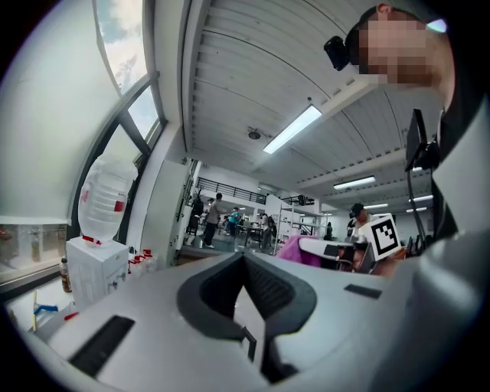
Give the depth of the cloth at x=295, y=248 relative to the camera. Give it in m. Roughly is fine. -> About 0.2m.
Give the depth of the spot at pixel x=266, y=193 relative to the camera. Give it in m. Roughly is fine. -> About 4.4m.
How far does the spot at pixel x=274, y=205 lie from the point of view of this shot in m? Roughly is fine. -> About 4.4m.
The spot at pixel x=240, y=254 is how far from the camera in m? Roughly is fine. -> About 0.1m.
Let me know the depth of the spot at pixel x=236, y=110. Give it in m. Roughly is fine. -> About 1.6m.
